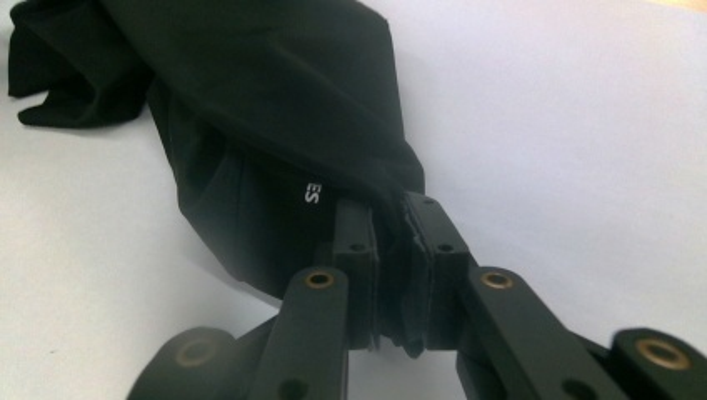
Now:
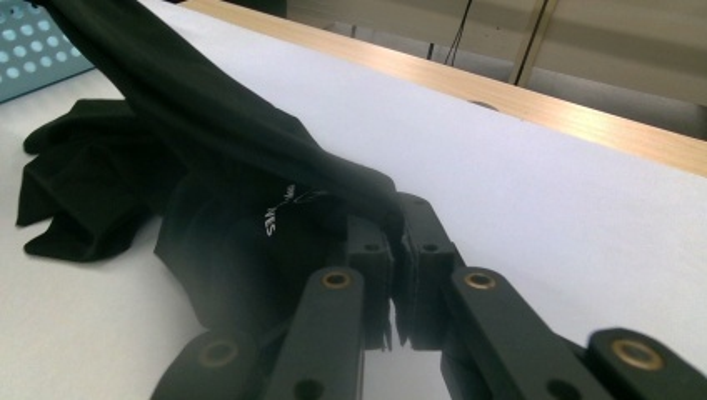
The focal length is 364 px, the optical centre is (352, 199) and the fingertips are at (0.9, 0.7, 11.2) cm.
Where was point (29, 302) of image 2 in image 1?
[28, 169]
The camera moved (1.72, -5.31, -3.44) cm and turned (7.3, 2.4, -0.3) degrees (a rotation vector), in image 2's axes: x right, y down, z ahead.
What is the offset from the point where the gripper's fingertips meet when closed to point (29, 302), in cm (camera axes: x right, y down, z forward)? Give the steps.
Same point in image 1: (28, 169)
Lens distortion: small
Without the rotation = (28, 169) rotated by (-7.3, -2.4, 0.3) degrees = (1, 213)
Parallax in y = 213 - 302 = -89 px
Pixels from centre = 213 - 199 = 14 px
Depth = (focal length * move down - pixels from centre * move ahead) / parallax = (364 * (-5.31) - 14 * (-3.44)) / (-89) = (-1932.84 - (-48.16)) / (-89) = -1884.68 / (-89) = 21.2 cm
Right of the camera: about -19.1 cm
Down from the camera: about 6.0 cm
Offset = (right, down, depth) - fingertips = (-19.1, 6.0, 21.2) - (0.9, 0.7, 11.2) = (-20.0, 5.3, 10.0) cm
Would the fingertips close on that exact spot? no
